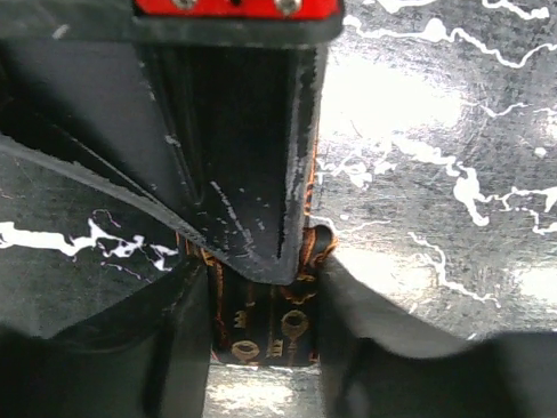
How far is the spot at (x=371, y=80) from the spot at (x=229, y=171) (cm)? 8.0
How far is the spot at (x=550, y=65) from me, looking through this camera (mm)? 155
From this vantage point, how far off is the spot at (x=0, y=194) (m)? 0.140
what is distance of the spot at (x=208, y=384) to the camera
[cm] 16.6
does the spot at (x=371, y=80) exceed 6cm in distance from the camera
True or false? True
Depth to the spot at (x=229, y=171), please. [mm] 88
